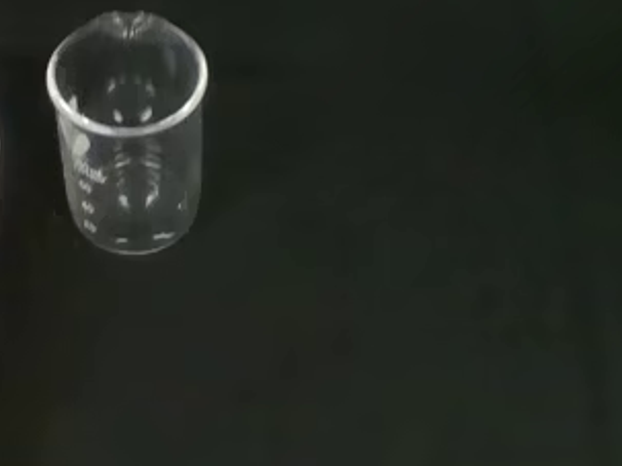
The z-distance from the camera to the spot at column 95, row 193 is 43.2 cm.
The spot at column 202, row 411 sits 42.5 cm from the camera.
The spot at column 319, row 118 sits 50.1 cm from the camera.
Between the spot at column 382, row 265 and the spot at column 1, row 200, the distance is 14.6 cm.
From the viewpoint of this photo, the spot at column 382, row 265 is 46.5 cm away.
Looking through the camera, the spot at column 68, row 107 is about 40.1 cm away.
The estimated depth of the spot at column 271, row 296 from the camera is 45.3 cm.
From the lens, the spot at column 1, row 200 is about 46.7 cm away.
